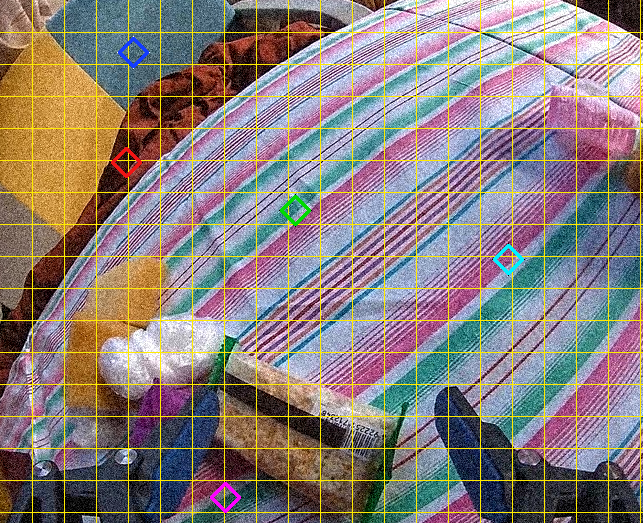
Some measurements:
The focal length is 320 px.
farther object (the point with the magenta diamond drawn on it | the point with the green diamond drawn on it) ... point with the green diamond drawn on it
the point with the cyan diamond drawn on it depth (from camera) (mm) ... 147
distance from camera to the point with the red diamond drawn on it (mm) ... 416
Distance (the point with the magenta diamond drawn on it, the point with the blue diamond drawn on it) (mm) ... 887
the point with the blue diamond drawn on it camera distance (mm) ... 573
